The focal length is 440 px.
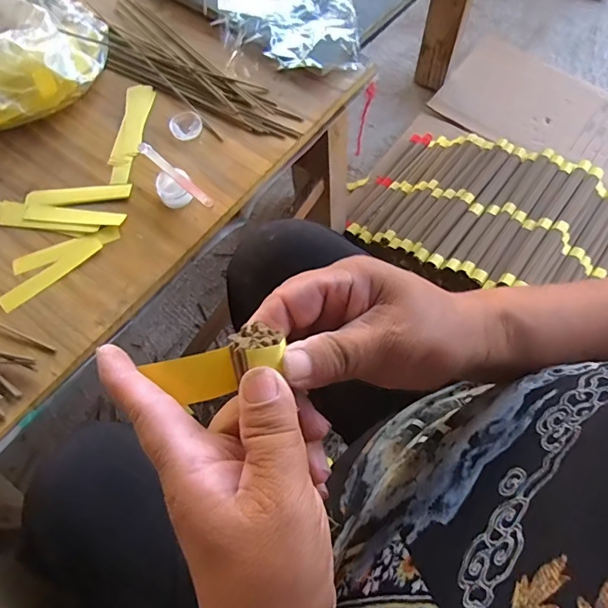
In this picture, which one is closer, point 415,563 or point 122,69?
point 415,563

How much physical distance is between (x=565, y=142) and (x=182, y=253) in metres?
0.966

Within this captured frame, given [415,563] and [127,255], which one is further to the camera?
[127,255]

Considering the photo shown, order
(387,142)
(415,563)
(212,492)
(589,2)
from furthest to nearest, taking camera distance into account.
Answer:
(589,2)
(387,142)
(415,563)
(212,492)

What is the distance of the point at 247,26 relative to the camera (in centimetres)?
54.0

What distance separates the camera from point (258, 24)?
0.543 m

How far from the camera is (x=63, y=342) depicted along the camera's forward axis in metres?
0.419

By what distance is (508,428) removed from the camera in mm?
204

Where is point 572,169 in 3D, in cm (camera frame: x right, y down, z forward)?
(47.4, -23.8, 78.0)

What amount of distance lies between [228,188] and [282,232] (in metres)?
0.101

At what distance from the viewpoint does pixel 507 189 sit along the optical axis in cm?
85.1

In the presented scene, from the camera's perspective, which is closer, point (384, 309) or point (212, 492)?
point (212, 492)

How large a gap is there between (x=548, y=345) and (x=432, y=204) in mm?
650

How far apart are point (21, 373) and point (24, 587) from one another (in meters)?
0.212

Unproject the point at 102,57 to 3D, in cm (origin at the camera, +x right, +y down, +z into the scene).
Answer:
(-25.4, -31.2, 55.9)

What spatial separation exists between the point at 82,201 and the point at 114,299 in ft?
0.425

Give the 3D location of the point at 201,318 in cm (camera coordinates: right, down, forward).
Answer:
(-20.8, 3.0, 89.1)

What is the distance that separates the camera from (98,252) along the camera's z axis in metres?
0.460

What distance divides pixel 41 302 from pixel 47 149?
20.4cm

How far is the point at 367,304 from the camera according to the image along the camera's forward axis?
20.0cm

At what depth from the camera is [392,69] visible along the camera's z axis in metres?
1.163

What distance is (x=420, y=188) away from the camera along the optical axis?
2.856ft

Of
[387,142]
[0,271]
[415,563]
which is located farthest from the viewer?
[387,142]
